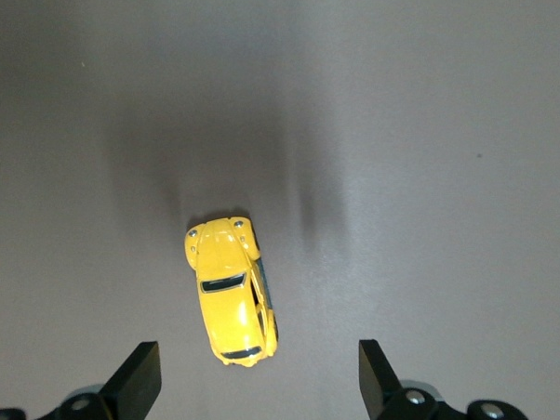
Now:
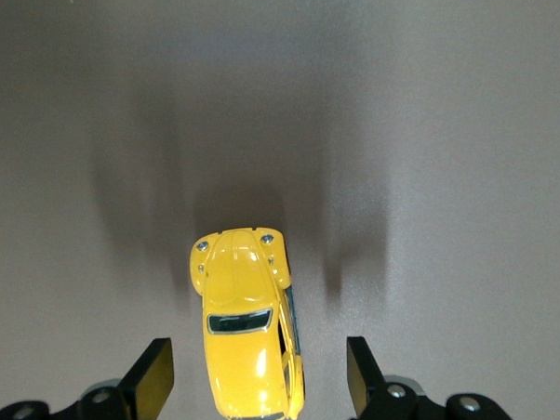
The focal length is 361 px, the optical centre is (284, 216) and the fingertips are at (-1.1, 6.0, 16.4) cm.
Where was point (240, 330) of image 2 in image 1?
[224, 288]
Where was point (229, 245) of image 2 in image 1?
[212, 231]
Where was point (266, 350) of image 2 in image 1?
[244, 301]
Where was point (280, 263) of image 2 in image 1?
[249, 240]
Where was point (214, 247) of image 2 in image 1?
[201, 233]
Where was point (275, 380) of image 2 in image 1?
[252, 322]
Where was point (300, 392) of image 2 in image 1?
[273, 334]
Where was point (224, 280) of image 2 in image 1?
[210, 255]
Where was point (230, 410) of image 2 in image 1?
[222, 347]
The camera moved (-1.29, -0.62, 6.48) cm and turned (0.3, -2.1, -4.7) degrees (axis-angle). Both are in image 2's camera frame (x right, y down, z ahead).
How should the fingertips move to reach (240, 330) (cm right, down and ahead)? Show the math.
Same point in image 1: (224, 288)
Lens distortion: small
Without the rotation = (224, 288) rotated by (-0.3, 2.1, 4.7) degrees = (232, 285)
Shift in y = 285 − 330 = -45 px
Pixels from centre = 285 − 216 = 69 px
Depth = (focal length × move down − pixels from centre × move ahead) / shift = (361 × (-0.62) − 69 × 6.48) / (-45) = (-223.82 − 447.12) / (-45) = -670.94 / (-45) = 14.9 cm
Right of the camera = (x − centre x) × depth / focal length = (240 − 284) × 14.9 / 361 = -1.8 cm
Down from the camera = (y − centre y) × depth / focal length = (330 − 216) × 14.9 / 361 = 4.7 cm
Offset = (right, down, depth) − fingertips = (-1.8, 4.7, 14.9) − (-1.1, 6.0, 16.4) = (-0.7, -1.3, -1.5) cm
Between the fingers? maybe
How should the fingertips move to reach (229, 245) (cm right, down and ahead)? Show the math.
Same point in image 1: (212, 231)
Lens distortion: small
Without the rotation = (212, 231) rotated by (-0.3, 2.1, 4.7) degrees = (225, 227)
Shift in y = 227 − 245 = -18 px
Pixels from centre = 227 − 216 = 11 px
Depth = (focal length × move down − pixels from centre × move ahead) / shift = (361 × (-0.62) − 11 × 6.48) / (-18) = (-223.82 − 71.28) / (-18) = -295.1 / (-18) = 16.4 cm
Right of the camera = (x − centre x) × depth / focal length = (229 − 284) × 16.4 / 361 = -2.5 cm
Down from the camera = (y − centre y) × depth / focal length = (245 − 216) × 16.4 / 361 = 1.3 cm
Offset = (right, down, depth) − fingertips = (-2.5, 1.3, 16.4) − (-1.1, 6.0, 16.4) = (-1.4, -4.7, 0.0) cm
Between the fingers? no
